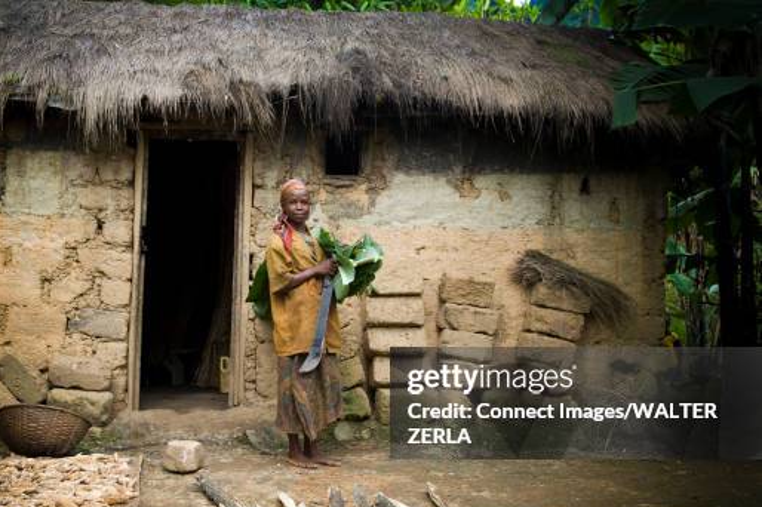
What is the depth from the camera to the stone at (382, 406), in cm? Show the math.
Edge pixels: (382, 388), (381, 424)
Real size parallel to the image plane ~ 26.6 cm
Apparent size = sqrt((382 - 381)**2 + (424 - 388)**2) = 36 px
Focal length ~ 710 px
Depth = focal length * real size / apparent size = 710 * 26.6 / 36 = 524.6 cm
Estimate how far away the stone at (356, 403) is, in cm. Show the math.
Edge pixels: (356, 387), (356, 419)
Real size parallel to the image plane ~ 24.1 cm
Apparent size = 419 - 387 = 32 px
Depth = focal length * real size / apparent size = 710 * 24.1 / 32 = 534.7 cm
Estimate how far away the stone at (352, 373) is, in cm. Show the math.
Edge pixels: (348, 358), (354, 387)
Real size parallel to the image plane ~ 21.8 cm
Apparent size = sqrt((354 - 348)**2 + (387 - 358)**2) = 30 px
Depth = focal length * real size / apparent size = 710 * 21.8 / 30 = 515.9 cm
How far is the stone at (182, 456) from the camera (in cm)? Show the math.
Edge pixels: (162, 456), (204, 456)
Real size parallel to the image plane ~ 26.7 cm
Apparent size = 204 - 162 = 42 px
Depth = focal length * real size / apparent size = 710 * 26.7 / 42 = 451.4 cm
